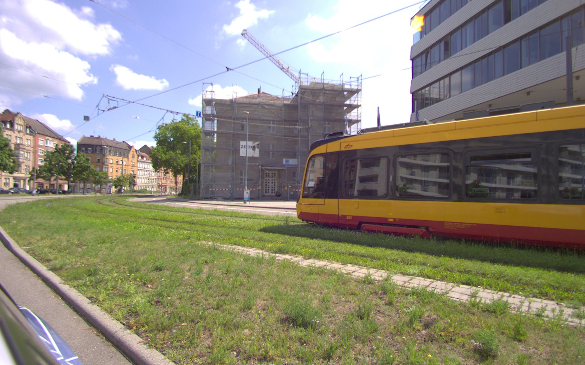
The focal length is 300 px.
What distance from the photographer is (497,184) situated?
25.6 ft

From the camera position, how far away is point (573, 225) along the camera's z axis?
6.39 meters

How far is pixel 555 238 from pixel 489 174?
183cm

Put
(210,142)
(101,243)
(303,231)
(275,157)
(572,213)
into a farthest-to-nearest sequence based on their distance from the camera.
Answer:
(275,157), (210,142), (303,231), (101,243), (572,213)

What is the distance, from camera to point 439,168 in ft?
34.2

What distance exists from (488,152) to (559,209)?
1.82 m

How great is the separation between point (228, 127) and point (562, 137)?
3664 centimetres

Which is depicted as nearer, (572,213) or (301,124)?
(572,213)

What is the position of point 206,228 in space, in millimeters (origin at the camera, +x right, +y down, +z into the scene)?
(-2928, 1656, 10946)

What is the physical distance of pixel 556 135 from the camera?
6.69m

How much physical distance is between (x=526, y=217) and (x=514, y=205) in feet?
1.17

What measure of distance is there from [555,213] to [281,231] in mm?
6991

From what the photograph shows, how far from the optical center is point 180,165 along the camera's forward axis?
194 ft

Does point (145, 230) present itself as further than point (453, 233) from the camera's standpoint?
Yes

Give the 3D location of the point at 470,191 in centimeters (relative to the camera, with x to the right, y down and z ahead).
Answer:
(460, 24, 764)

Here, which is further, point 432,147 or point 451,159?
point 451,159

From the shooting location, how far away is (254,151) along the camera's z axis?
128 feet

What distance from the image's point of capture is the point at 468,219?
7.64 metres

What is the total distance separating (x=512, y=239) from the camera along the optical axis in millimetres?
7107

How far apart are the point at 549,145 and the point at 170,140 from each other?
7019 cm

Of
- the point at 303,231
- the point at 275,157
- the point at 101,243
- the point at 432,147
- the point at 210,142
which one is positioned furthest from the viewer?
the point at 275,157

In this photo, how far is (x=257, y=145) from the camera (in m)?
39.0

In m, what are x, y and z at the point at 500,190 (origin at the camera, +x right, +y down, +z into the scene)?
(5.07, 0.21, 7.27)
